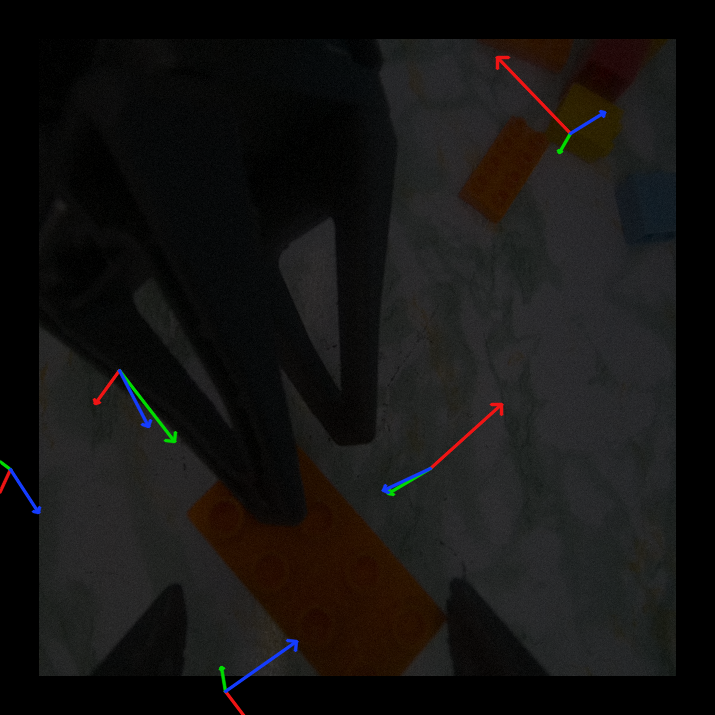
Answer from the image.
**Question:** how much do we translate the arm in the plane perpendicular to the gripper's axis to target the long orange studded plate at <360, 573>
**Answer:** 0.008 meters right, 0.007 meters up

